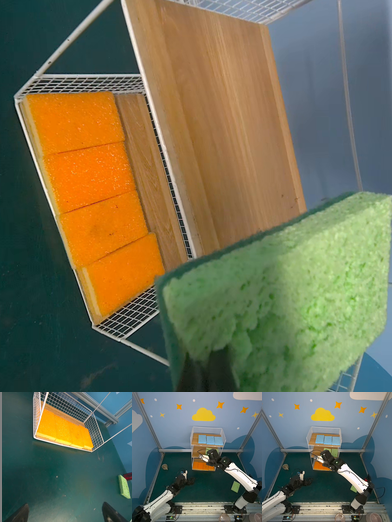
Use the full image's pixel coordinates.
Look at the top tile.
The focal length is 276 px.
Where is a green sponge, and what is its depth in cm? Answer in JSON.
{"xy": [276, 297], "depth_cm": 9.3}
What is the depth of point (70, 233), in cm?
34.6
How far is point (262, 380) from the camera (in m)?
0.092
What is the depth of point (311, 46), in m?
0.422
